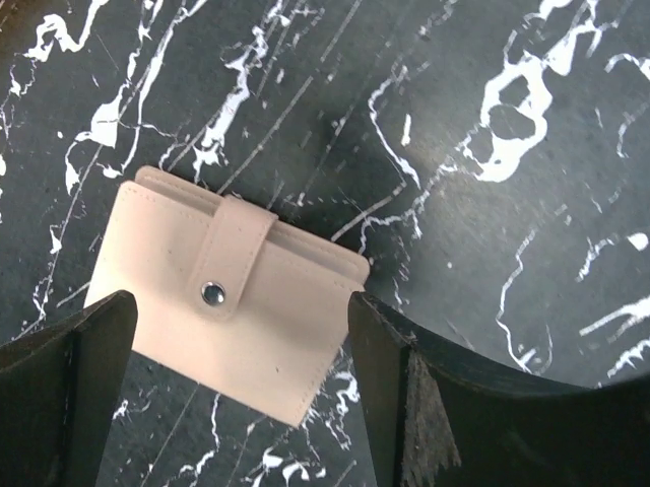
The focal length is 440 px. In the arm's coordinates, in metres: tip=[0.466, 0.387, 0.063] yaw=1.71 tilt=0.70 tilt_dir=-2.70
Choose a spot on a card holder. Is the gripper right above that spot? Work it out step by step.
Card holder: pixel (241, 284)
Where the gripper would land: (253, 283)
Gap right in the picture ≈ -0.004 m
Gap up in the picture ≈ 0.000 m
Picture right, in the arm's axes = (cos(yaw), sin(yaw)) = (cos(1.71), sin(1.71)) = (-0.139, 0.990)
Picture up, in the arm's axes = (-sin(yaw), cos(yaw)) = (-0.990, -0.139)
Move = gap right × picture right + gap up × picture up = -0.004 × (-0.139, 0.990) + 0.000 × (-0.990, -0.139) = (0.001, -0.004) m
Goal = tip + move = (0.466, 0.387) + (0.001, -0.004) = (0.467, 0.383) m
Distance to move = √(0.001² + (-0.004)²) = 0.004 m
Lined up (within 0.02 m)? 0.004 < 0.02, so yes
